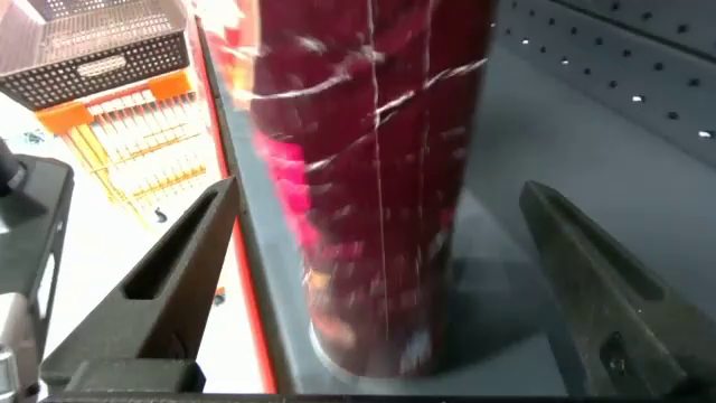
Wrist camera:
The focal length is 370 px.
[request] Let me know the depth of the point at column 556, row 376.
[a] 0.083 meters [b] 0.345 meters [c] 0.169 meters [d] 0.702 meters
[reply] c
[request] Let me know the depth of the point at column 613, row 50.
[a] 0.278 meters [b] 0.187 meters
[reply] a
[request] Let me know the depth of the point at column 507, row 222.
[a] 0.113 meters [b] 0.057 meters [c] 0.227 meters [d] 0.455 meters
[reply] c
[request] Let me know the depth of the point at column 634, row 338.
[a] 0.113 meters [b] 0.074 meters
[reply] b
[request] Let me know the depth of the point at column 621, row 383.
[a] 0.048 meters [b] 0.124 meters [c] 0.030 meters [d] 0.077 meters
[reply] d
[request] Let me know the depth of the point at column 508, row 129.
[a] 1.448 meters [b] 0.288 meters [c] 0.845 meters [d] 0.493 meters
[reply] b
